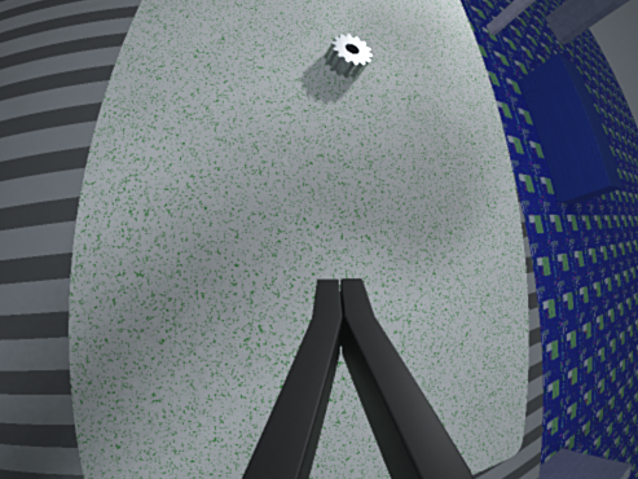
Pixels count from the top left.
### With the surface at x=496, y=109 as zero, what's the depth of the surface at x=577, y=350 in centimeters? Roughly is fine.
104

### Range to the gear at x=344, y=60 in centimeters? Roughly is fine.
22

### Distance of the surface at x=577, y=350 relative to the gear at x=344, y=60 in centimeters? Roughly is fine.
188

